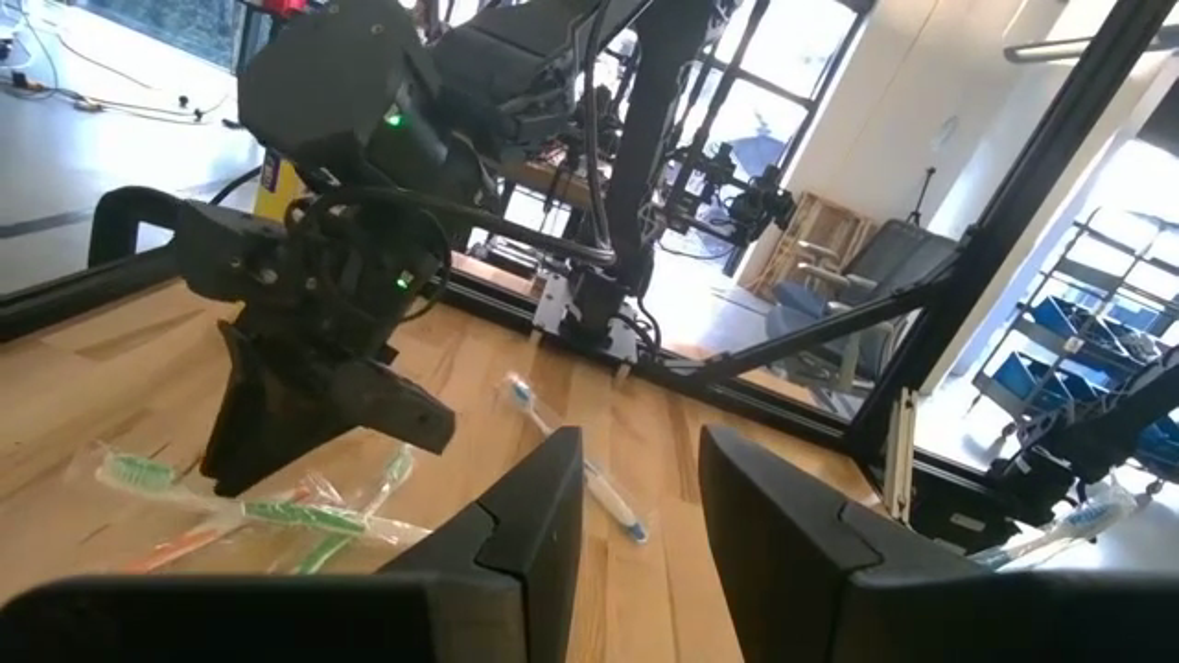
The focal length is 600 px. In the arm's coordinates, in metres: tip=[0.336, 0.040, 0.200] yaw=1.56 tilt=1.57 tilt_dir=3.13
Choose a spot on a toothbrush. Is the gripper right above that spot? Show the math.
Toothbrush: at (599, 485)
Spot straight below the gripper: below the image
Error right in the image ≈ 0.070 m
Error up in the image ≈ 0.298 m
Image right, in the arm's axes = (cos(yaw), sin(yaw)) = (cos(1.56), sin(1.56)) = (0.011, 1.000)
Image up, in the arm's axes = (-sin(yaw), cos(yaw)) = (-1.000, 0.011)
Move = error right × image right + error up × image up = 0.070 × (0.011, 1.000) + 0.298 × (-1.000, 0.011) = (-0.297, 0.073) m
Target = tip + move = (0.336, 0.040) + (-0.297, 0.073) = (0.039, 0.113) m
Distance to move = √((-0.297)² + 0.073²) = 0.306 m
Lined up (within 0.02 m)? 0.306 ≥ 0.02, so no
